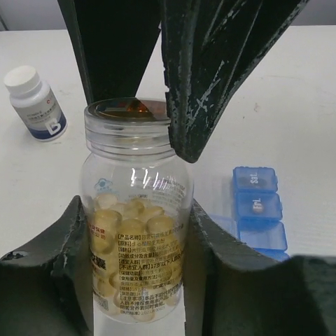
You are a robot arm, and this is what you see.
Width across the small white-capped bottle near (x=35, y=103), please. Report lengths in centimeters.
4.9 centimeters
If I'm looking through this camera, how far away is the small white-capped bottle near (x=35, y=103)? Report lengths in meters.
0.318 meters
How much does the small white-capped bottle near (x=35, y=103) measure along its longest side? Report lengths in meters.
0.094 meters
